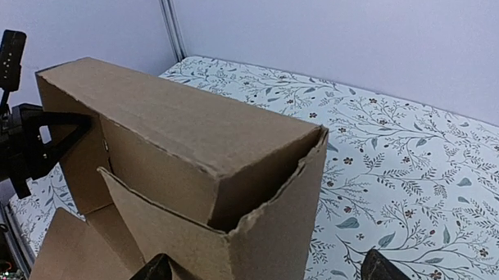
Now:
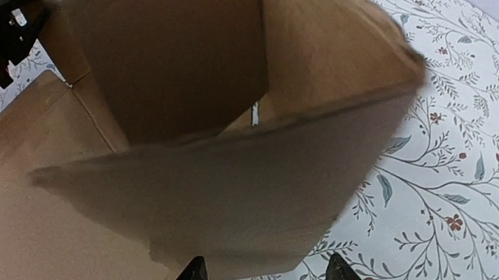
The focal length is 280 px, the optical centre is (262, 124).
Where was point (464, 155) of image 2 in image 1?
[434, 231]
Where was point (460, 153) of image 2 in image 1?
[430, 231]
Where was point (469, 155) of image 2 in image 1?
[436, 230]
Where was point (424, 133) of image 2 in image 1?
[403, 227]
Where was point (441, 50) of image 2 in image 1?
[405, 159]
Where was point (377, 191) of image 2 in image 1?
hidden
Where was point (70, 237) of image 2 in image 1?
out of view
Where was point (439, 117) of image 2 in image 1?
[411, 212]
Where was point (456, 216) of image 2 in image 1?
[436, 271]
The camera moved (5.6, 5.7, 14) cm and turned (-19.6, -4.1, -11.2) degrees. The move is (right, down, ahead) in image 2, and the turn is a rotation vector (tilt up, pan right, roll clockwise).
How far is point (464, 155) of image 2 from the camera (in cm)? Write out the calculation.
Match in image 1: (434, 231)
Lens distortion: too large to triangulate
Depth by eye ≈ 22.1 cm
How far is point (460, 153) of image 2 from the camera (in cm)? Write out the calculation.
Match in image 1: (430, 231)
Lens distortion: too large to triangulate
Depth by eye ≈ 22.2 cm
